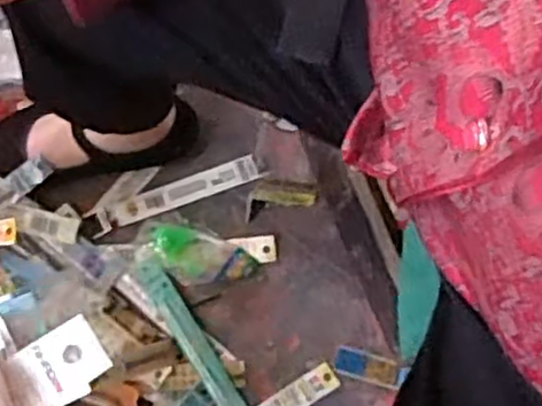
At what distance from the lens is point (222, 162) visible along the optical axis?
0.80 m

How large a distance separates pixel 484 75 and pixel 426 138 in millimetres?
39

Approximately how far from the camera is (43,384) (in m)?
0.30

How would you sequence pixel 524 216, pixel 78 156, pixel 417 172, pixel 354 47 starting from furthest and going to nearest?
pixel 78 156 → pixel 354 47 → pixel 417 172 → pixel 524 216

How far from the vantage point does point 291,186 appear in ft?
2.61

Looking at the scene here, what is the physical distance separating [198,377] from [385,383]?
7.09 inches

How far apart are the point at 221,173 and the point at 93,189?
13.3 cm

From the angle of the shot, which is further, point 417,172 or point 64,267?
point 64,267

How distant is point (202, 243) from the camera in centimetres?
77.2

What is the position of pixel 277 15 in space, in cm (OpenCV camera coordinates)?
(0.3, -9.7, 40.1)

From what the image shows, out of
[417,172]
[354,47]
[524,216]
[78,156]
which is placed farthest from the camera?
[78,156]

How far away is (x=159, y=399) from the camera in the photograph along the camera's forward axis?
2.441ft

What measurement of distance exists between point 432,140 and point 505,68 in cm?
4.5

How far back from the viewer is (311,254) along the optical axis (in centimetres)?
78.0

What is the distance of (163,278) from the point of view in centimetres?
76.0

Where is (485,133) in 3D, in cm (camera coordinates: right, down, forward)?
(7.0, -2.3, 26.1)

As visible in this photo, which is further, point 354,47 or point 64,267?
point 64,267

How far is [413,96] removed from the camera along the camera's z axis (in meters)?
0.29

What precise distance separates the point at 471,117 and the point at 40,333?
0.18 metres

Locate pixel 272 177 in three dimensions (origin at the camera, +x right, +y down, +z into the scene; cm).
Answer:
(0.1, -2.7, 79.9)

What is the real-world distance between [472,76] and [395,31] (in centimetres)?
4.0

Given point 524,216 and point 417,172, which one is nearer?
point 524,216

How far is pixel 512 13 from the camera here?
24.0 cm
